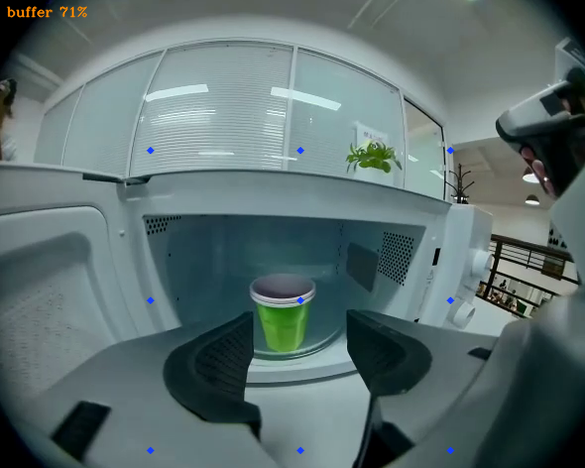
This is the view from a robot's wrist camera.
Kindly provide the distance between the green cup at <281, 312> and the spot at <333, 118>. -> 1310 millimeters
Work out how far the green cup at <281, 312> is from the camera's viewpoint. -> 151 millimeters
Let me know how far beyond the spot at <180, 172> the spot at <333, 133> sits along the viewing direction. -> 891 millimeters
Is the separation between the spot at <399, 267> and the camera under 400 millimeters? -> Yes
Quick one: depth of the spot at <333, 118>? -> 965 millimeters
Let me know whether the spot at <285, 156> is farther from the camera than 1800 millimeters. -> No
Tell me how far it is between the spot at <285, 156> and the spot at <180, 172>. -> 973 millimeters
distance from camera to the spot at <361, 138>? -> 1033 millimeters
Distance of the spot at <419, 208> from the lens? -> 121 millimeters
